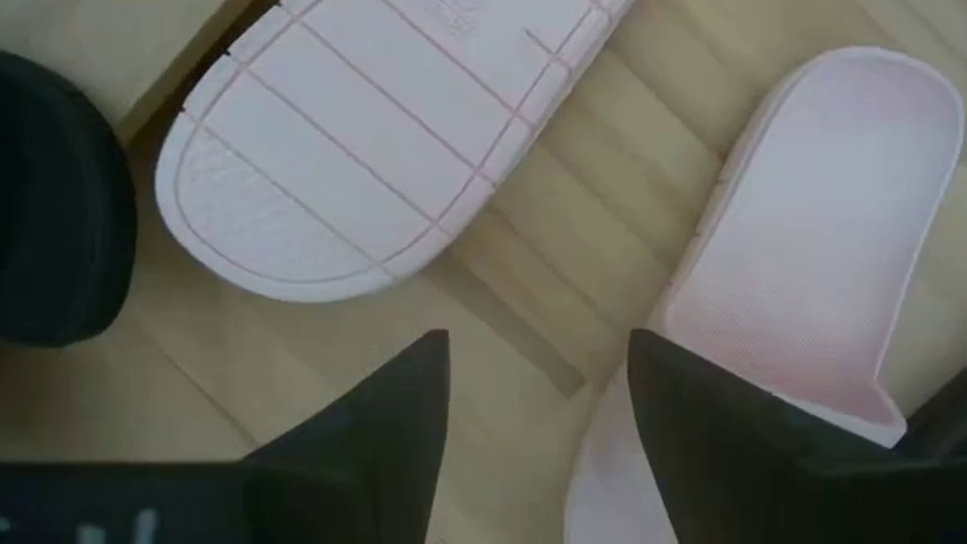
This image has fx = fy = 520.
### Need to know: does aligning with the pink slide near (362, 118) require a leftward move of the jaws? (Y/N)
Y

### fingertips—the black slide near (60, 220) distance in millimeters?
189 millimetres

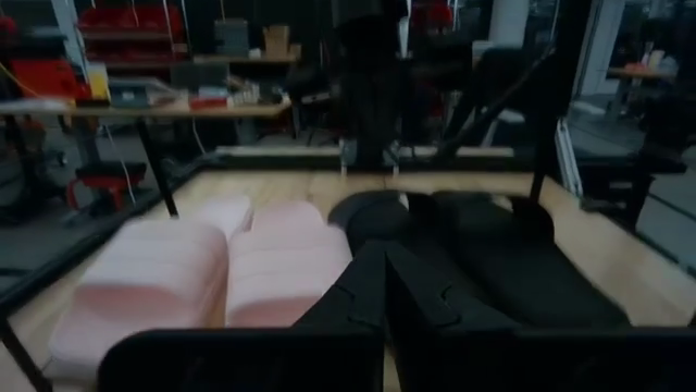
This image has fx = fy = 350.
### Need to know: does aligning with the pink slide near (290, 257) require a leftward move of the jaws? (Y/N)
Y

